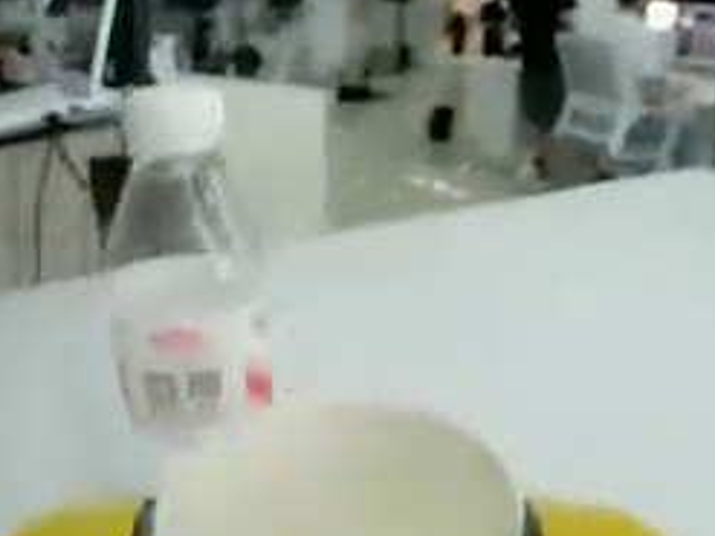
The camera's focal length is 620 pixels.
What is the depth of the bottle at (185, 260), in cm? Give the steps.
Real size ≈ 4.7 cm
Endpoints: (112, 269), (258, 253)
Size in the image = √((258 − 112)² + (269 − 253)²) = 147 px
Distance = focal length × real size / size in the image = 620 × 4.7 / 147 = 19.8 cm
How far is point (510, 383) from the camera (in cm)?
33.7
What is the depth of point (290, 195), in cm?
203.3
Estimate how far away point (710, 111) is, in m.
2.96
